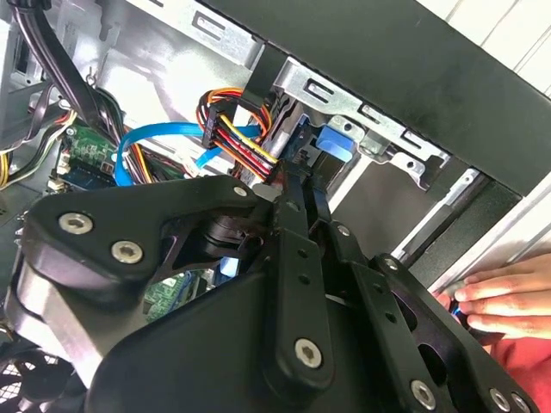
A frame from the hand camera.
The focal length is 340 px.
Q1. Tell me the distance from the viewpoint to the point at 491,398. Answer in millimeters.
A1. 76 mm.

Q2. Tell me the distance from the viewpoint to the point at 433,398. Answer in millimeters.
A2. 64 mm.

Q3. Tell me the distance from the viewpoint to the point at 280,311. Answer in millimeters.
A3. 69 mm.

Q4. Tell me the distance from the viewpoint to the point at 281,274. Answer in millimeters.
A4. 80 mm.

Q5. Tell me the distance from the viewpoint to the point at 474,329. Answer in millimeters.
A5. 373 mm.

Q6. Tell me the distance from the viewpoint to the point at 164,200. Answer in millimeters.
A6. 90 mm.

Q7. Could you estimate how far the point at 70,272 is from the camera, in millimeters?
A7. Approximately 65 mm.

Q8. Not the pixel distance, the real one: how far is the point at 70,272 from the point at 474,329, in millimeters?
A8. Somewhere around 422 mm.

